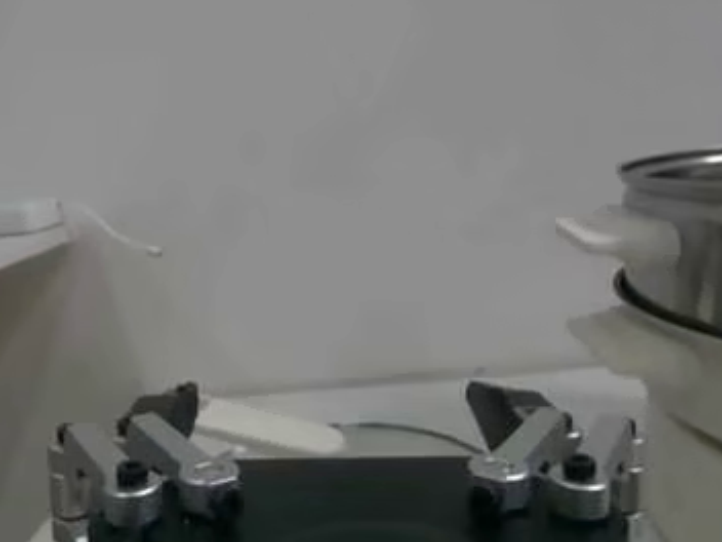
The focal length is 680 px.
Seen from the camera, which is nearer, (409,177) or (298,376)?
(409,177)

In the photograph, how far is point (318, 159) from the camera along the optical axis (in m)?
0.67

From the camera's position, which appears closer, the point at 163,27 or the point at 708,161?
the point at 708,161

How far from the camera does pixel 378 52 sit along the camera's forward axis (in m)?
0.65

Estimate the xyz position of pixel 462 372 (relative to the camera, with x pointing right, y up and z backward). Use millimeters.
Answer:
(104, -105, -722)

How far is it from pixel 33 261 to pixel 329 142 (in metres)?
0.34

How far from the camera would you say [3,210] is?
599mm

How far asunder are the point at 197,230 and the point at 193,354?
136 millimetres

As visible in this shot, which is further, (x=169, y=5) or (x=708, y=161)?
(x=169, y=5)

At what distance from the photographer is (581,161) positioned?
674mm

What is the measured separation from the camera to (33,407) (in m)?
0.74

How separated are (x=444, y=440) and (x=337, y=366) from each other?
168mm

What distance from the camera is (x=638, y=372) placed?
1.197 ft

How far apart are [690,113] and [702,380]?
0.40 meters

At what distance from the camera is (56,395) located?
0.74 m

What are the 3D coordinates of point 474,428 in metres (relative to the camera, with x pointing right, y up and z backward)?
(0.099, -0.138, -0.614)

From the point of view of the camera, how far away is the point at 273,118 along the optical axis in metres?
0.66

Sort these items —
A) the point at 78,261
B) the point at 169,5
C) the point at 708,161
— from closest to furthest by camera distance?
the point at 708,161, the point at 169,5, the point at 78,261

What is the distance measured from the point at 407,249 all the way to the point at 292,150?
0.15 m

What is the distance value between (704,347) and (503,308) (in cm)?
36.9

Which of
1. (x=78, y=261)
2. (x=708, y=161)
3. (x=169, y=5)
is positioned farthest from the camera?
(x=78, y=261)

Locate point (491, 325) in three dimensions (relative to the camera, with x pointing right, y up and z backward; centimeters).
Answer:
(13.2, -5.5, -71.4)

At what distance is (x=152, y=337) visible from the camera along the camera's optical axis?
2.359ft
